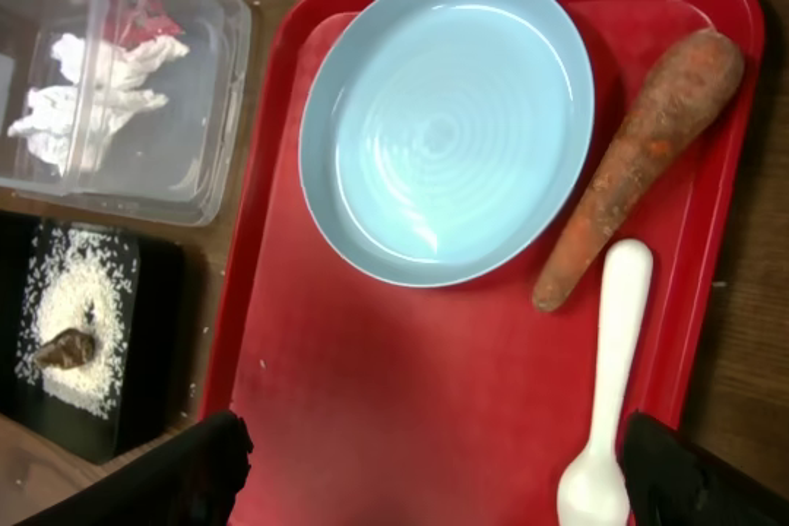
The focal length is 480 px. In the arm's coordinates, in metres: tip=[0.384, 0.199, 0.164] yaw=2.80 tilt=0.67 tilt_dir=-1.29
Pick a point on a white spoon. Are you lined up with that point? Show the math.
White spoon: pixel (610, 382)
Where the gripper would land if lowered vertically: (567, 358)
Gap right in the picture ≈ 0.021 m
Gap up in the picture ≈ -0.011 m
Picture right, in the arm's axes = (cos(yaw), sin(yaw)) = (cos(2.80), sin(2.80)) = (-0.942, 0.335)
Picture up, in the arm's axes = (-sin(yaw), cos(yaw)) = (-0.335, -0.942)
Move = gap right × picture right + gap up × picture up = 0.021 × (-0.942, 0.335) + (-0.011) × (-0.335, -0.942) = (-0.016, 0.017) m
Goal = tip + move = (0.384, 0.199) + (-0.016, 0.017) = (0.368, 0.216) m
Length of the move = √((-0.016)² + 0.017²) = 0.023 m
Lined up (within 0.02 m)? 0.023 ≥ 0.02, so no
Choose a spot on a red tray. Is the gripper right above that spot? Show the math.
Red tray: pixel (335, 395)
Where the gripper would land if lowered vertically: (567, 358)
Gap right in the picture ≈ -0.151 m
Gap up in the picture ≈ -0.032 m
Picture right, in the arm's axes = (cos(yaw), sin(yaw)) = (cos(2.80), sin(2.80)) = (-0.942, 0.335)
Picture up, in the arm's axes = (-sin(yaw), cos(yaw)) = (-0.335, -0.942)
Move = gap right × picture right + gap up × picture up = -0.151 × (-0.942, 0.335) + (-0.032) × (-0.335, -0.942) = (0.153, -0.020) m
Goal = tip + move = (0.384, 0.199) + (0.153, -0.020) = (0.537, 0.179) m
Length of the move = √(0.153² + (-0.020)²) = 0.154 m
Lined up (within 0.02 m)? 0.154 ≥ 0.02, so no
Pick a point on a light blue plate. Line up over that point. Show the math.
Light blue plate: pixel (447, 139)
Where the gripper would land if lowered vertically: (567, 358)
Gap right in the picture ≈ -0.067 m
Gap up in the picture ≈ 0.126 m
Picture right, in the arm's axes = (cos(yaw), sin(yaw)) = (cos(2.80), sin(2.80)) = (-0.942, 0.335)
Picture up, in the arm's axes = (-sin(yaw), cos(yaw)) = (-0.335, -0.942)
Move = gap right × picture right + gap up × picture up = -0.067 × (-0.942, 0.335) + 0.126 × (-0.335, -0.942) = (0.021, -0.141) m
Goal = tip + move = (0.384, 0.199) + (0.021, -0.141) = (0.405, 0.058) m
Length of the move = √(0.021² + (-0.141)²) = 0.143 m
Lined up to begin with (within 0.02 m)? 0.143 ≥ 0.02, so no
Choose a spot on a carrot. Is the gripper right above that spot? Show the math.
Carrot: pixel (642, 161)
Where the gripper would land if lowered vertically: (567, 358)
Gap right in the picture ≈ 0.039 m
Gap up in the picture ≈ 0.091 m
Picture right, in the arm's axes = (cos(yaw), sin(yaw)) = (cos(2.80), sin(2.80)) = (-0.942, 0.335)
Picture up, in the arm's axes = (-sin(yaw), cos(yaw)) = (-0.335, -0.942)
Move = gap right × picture right + gap up × picture up = 0.039 × (-0.942, 0.335) + 0.091 × (-0.335, -0.942) = (-0.067, -0.073) m
Goal = tip + move = (0.384, 0.199) + (-0.067, -0.073) = (0.317, 0.126) m
Length of the move = √((-0.067)² + (-0.073)²) = 0.099 m
Lined up (within 0.02 m)? 0.099 ≥ 0.02, so no
